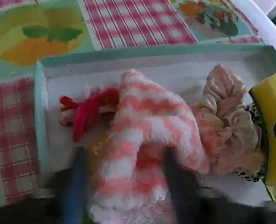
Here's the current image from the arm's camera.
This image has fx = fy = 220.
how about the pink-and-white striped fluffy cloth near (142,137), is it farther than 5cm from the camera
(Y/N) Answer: Y
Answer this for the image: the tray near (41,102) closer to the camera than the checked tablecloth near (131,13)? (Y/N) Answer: Y
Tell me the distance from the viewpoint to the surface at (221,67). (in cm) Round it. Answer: about 20cm
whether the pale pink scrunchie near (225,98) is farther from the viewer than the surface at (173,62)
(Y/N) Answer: N
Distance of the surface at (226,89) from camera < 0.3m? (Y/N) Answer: Y
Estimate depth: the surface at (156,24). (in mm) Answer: about 263mm
